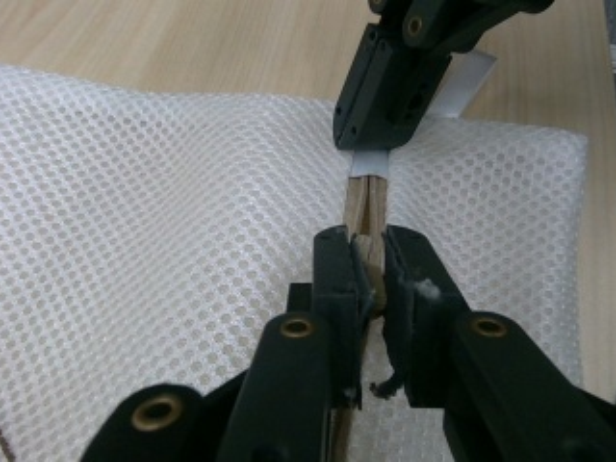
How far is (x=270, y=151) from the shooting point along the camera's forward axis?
0.487 feet

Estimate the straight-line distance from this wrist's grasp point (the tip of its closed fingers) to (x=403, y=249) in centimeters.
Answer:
2.7

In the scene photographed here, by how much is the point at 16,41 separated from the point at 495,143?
0.20m

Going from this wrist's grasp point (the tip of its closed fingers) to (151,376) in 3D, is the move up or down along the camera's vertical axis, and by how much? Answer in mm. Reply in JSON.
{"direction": "down", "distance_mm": 31}

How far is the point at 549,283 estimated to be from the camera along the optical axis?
0.12m

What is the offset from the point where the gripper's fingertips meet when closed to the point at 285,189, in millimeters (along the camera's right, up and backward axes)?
(-24, 21, -29)

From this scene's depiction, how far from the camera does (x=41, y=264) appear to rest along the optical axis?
13.9cm

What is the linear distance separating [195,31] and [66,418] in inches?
6.18

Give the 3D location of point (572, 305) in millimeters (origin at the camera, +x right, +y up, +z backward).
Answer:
(79, -22, -119)

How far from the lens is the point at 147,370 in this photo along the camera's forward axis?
11.8cm

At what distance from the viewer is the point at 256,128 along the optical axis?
15.3 centimetres

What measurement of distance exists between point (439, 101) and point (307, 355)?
0.12m

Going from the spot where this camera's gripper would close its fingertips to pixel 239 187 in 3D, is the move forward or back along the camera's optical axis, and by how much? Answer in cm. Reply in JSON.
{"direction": "forward", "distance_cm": 3.1}

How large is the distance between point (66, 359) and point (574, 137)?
17.4 cm

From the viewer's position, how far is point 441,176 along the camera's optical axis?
138 millimetres

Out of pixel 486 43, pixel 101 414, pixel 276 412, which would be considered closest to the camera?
pixel 276 412

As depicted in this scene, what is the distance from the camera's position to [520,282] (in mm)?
122

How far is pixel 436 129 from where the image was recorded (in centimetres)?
14.8

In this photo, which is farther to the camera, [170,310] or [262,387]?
[170,310]

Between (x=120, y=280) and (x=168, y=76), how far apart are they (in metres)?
0.09

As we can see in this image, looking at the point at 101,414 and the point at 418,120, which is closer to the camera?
the point at 101,414

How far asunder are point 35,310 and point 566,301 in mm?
161

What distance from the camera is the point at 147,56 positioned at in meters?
0.18

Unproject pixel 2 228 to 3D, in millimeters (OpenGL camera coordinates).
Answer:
(-101, 1, -143)

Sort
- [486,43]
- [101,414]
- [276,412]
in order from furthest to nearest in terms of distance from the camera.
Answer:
[486,43] → [101,414] → [276,412]

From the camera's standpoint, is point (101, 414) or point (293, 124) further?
point (293, 124)

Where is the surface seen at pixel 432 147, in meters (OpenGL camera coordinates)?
(0.044, 0.029, -0.144)
